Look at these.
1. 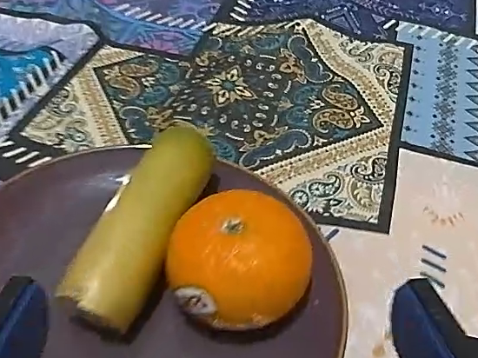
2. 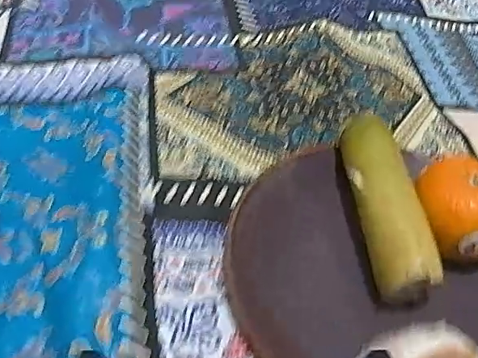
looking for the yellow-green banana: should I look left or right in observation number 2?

right

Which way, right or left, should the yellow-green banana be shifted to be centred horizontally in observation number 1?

right

